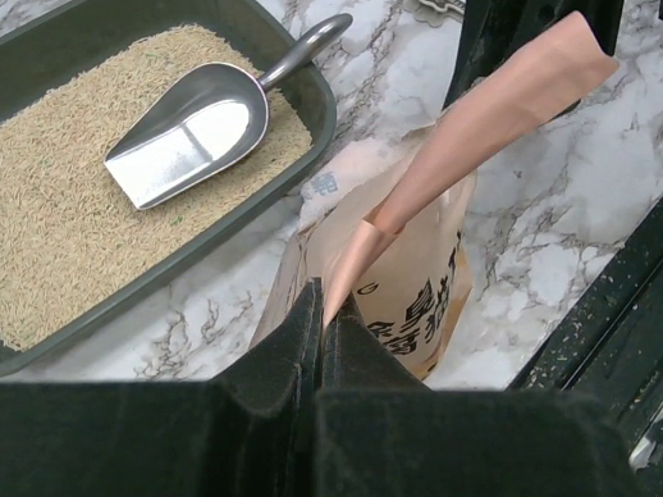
What's the distance from my viewpoint to the surface at [350, 101]? No need to be exact. Tell me briefly.

The surface at [350, 101] lies at roughly 47 centimeters from the camera.

dist the surface at [524, 238] to the surface at [469, 215]? No need to be exact. Tell me briefly.

As the crow flies, the surface at [524, 238] to the surface at [469, 215] is 5 centimeters.

I want to know how far the surface at [481, 269] is from the camera. No need to be exact. Tell me briefly.

The surface at [481, 269] sits 42 centimeters from the camera.

